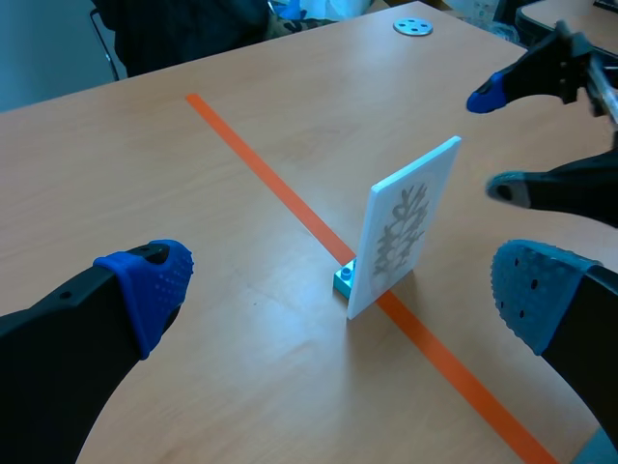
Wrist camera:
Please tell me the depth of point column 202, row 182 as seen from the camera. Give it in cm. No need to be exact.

about 43 centimeters

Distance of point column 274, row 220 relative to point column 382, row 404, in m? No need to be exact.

about 0.20 meters

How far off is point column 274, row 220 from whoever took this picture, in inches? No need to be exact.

about 16 inches

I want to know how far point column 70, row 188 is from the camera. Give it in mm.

about 415 millimeters

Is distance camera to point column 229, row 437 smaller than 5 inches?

no

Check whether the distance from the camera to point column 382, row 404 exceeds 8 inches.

yes

